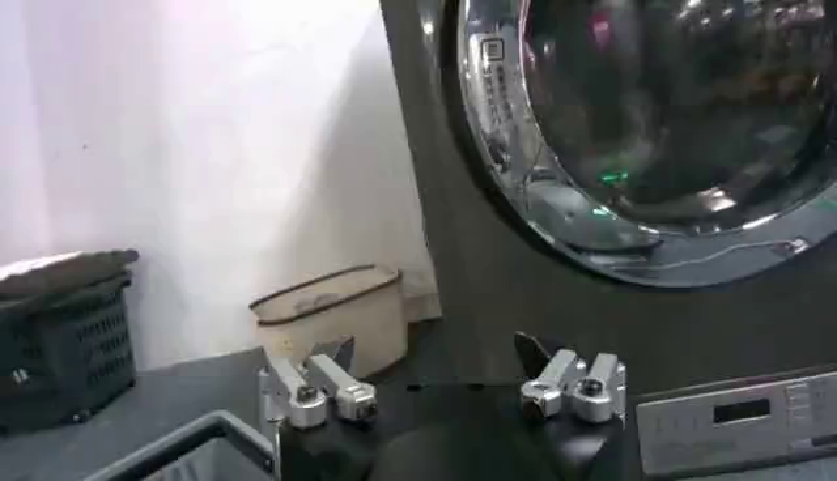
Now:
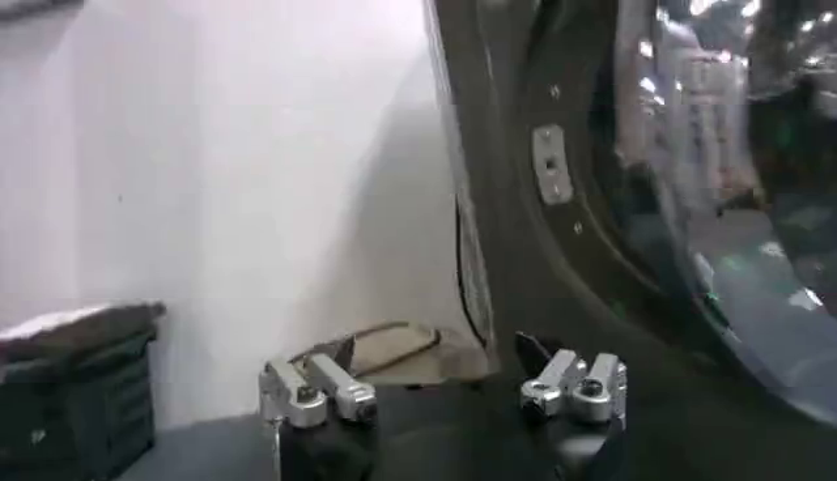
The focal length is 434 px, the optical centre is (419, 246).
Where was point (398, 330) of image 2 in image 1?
[363, 271]
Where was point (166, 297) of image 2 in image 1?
[137, 243]
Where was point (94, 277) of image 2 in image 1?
[64, 226]
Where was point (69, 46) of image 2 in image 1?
out of view
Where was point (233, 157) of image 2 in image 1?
[196, 104]
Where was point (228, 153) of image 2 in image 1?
[191, 100]
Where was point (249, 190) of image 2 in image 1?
[214, 137]
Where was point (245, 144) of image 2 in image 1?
[207, 91]
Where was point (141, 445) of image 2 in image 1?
[123, 382]
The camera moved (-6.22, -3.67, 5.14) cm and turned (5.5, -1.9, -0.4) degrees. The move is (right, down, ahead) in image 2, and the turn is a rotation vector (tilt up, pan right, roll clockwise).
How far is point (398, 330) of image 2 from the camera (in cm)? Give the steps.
Match in image 1: (363, 271)
Lens distortion: small
Without the rotation = (363, 271) rotated by (-5.5, 1.9, 0.4) degrees = (377, 313)
Parallax in x = 377 - 398 = -21 px
Pixels from centre = 377 - 419 = -42 px
Depth = (focal length × move right - pixels from centre × move ahead) / parallax = (434 × (-6.22) - (-42) × 5.14) / (-21) = (-2699.48 - (-215.88)) / (-21) = -2483.6 / (-21) = 118.3 cm
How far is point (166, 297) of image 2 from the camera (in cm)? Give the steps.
Match in image 1: (137, 243)
Lens distortion: small
Without the rotation = (137, 243) rotated by (-5.5, 1.9, 0.4) degrees = (156, 283)
Parallax in y = 283 - 297 = -14 px
Pixels from centre = 283 - 246 = 37 px
Depth = (focal length × move down - pixels from centre × move ahead) / parallax = (434 × (-3.67) - 37 × 5.14) / (-14) = (-1592.78 - 190.18) / (-14) = -1782.96 / (-14) = 127.4 cm
